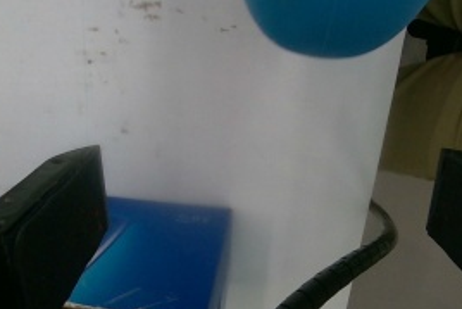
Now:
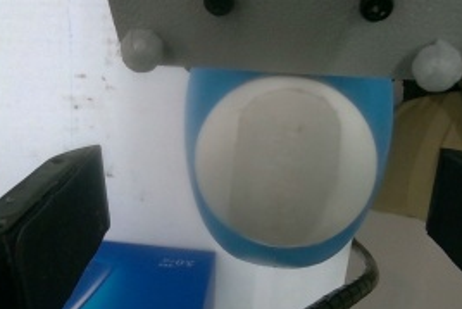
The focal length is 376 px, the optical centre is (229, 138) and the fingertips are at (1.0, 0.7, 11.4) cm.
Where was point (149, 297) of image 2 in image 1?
[165, 251]
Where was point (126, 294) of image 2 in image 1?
[142, 247]
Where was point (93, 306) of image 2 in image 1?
[111, 257]
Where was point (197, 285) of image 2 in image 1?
[212, 245]
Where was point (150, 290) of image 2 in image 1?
[166, 244]
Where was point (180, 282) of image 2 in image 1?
[195, 240]
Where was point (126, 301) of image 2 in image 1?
[142, 253]
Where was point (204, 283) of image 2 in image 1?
[219, 243]
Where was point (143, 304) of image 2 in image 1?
[160, 257]
